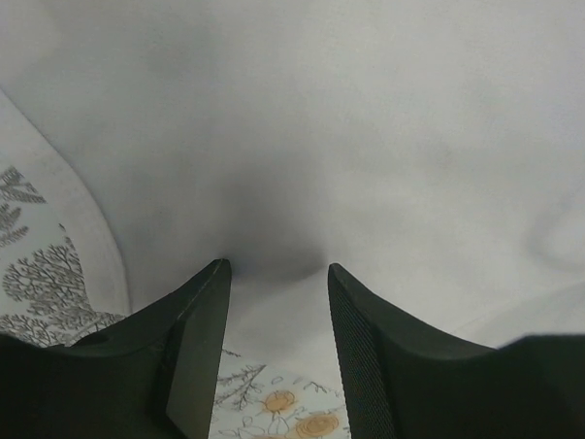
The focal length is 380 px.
(1) What depth does the camera see point 79,37 at?
Options: 3.9in | 0.9in | 1.9in
Solution: 3.9in
(2) Q: distance between point 79,37 and point 113,338?
Options: 6.0in | 3.2in
Solution: 3.2in
(3) is the camera less than 7.4in away from point 372,424
Options: No | Yes
Solution: Yes
(4) Could you estimate how far point 276,94 is from the camera?
Options: 2.4in | 8.8in | 16.8in | 4.6in
Solution: 4.6in
(5) Depth estimate for point 113,338, please.
Options: 2.9in | 1.5in
Solution: 2.9in
(6) Distance of point 199,317 from the lens?
Options: 32.5in | 7.8in | 3.8in | 15.9in
Solution: 3.8in
(7) What's the range from the camera to point 62,314?
Options: 1.4in | 6.0in | 2.9in
Solution: 6.0in
(8) How far is it from point 62,314 over to point 276,94?
Options: 4.9in | 2.9in
Solution: 4.9in
